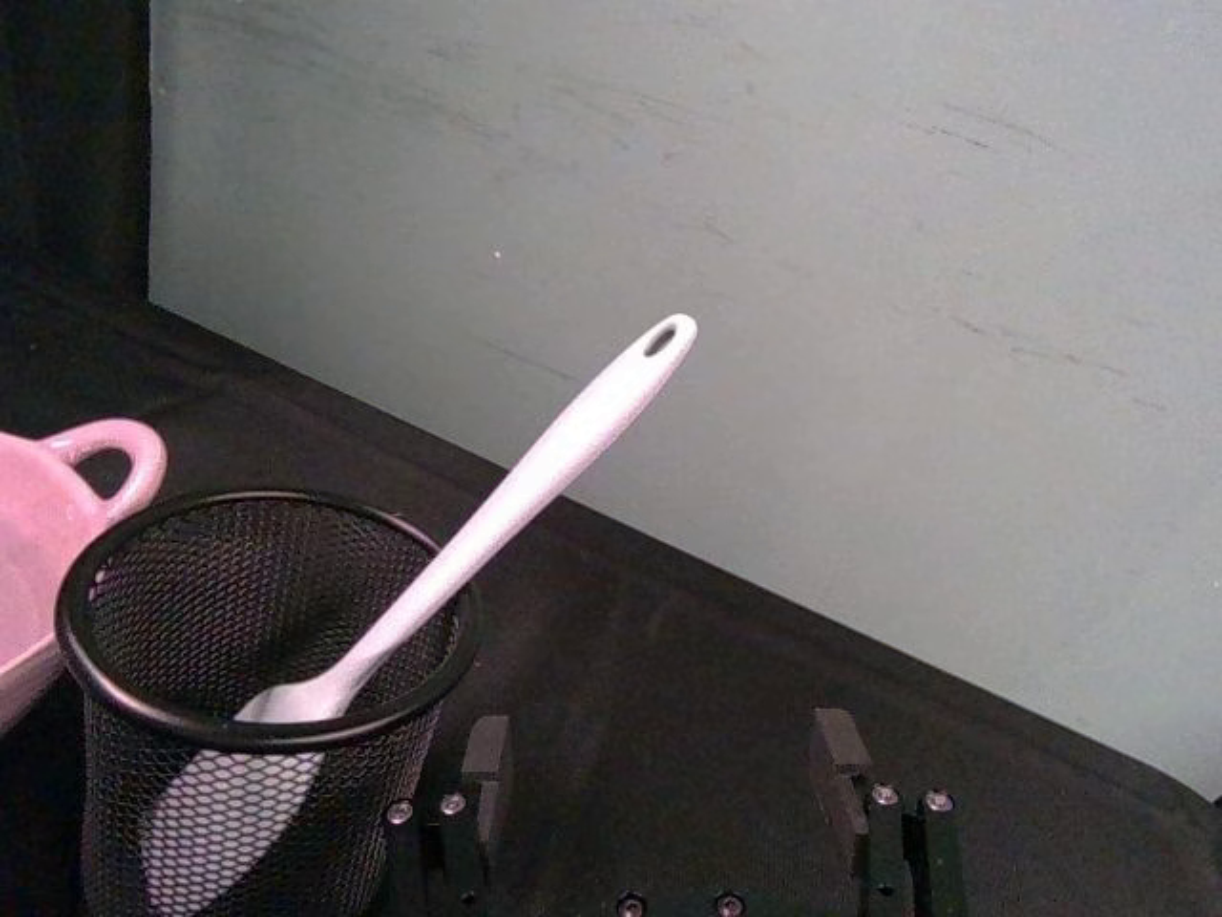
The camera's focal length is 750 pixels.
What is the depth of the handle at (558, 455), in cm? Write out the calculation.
True span ≈ 13.5 cm
Edges: (336, 678), (692, 321)
Span in pixels = √((692 − 336)² + (678 − 321)²) = 504 px
Distance from the camera = focal length × true span / span in pixels = 750 × 13.5 / 504 = 20.1 cm
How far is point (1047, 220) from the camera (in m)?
0.582
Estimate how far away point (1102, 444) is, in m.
0.627
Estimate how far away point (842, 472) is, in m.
0.705
